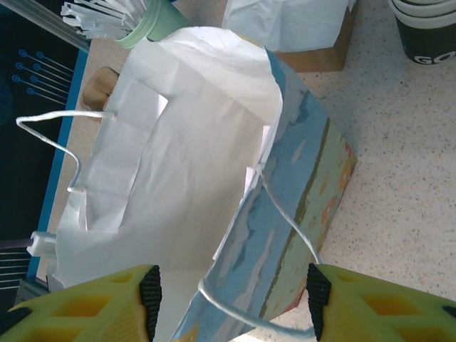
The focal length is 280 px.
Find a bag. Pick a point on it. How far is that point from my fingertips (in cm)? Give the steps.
Where the fingertips would meet: at (233, 277), depth ~ 9.3 cm
Bag: at (211, 127), depth ~ 30.8 cm
Ahead = object depth - fingertip depth = 30.8 - 9.3 = 21.5 cm
Right of the fingertips ~ -2.1 cm
Down from the fingertips ~ -8.5 cm
Straight-line distance = sqrt(ahead**2 + right**2 + down**2) = sqrt(21.5**2 + (-2.1)**2 + (-8.5)**2) = 23.2 cm
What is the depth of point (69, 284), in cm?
21.8
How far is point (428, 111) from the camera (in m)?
0.33
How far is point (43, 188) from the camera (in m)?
0.81
